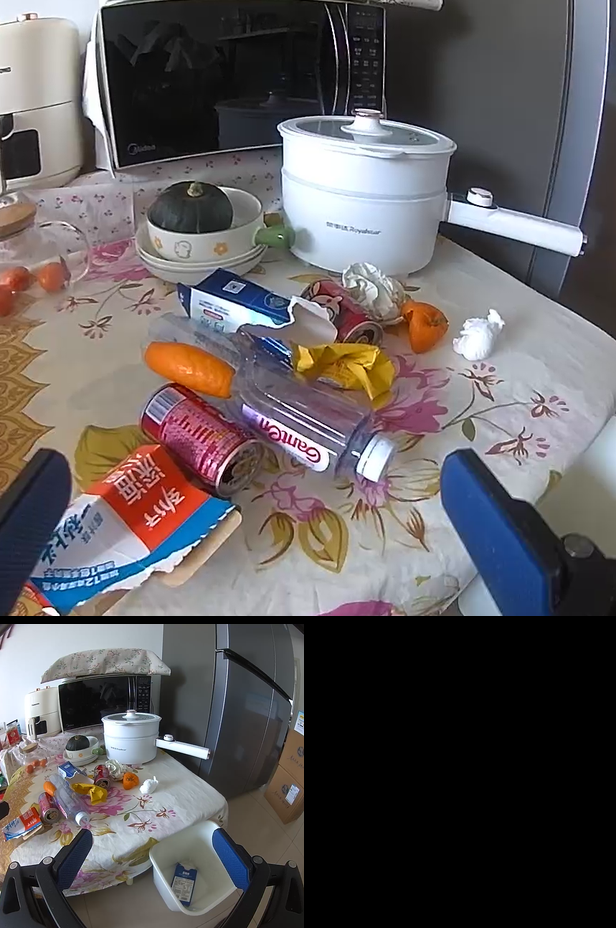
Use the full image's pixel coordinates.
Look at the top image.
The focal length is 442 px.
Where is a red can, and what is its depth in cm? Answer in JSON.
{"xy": [202, 438], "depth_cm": 29.0}
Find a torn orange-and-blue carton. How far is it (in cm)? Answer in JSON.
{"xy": [130, 524], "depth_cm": 24.7}
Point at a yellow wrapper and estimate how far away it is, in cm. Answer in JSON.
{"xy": [346, 366], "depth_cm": 34.9}
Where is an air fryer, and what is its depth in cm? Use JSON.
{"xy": [15, 101], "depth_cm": 52.3}
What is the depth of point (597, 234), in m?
0.558
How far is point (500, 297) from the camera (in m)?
0.514
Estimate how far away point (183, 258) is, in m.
0.514
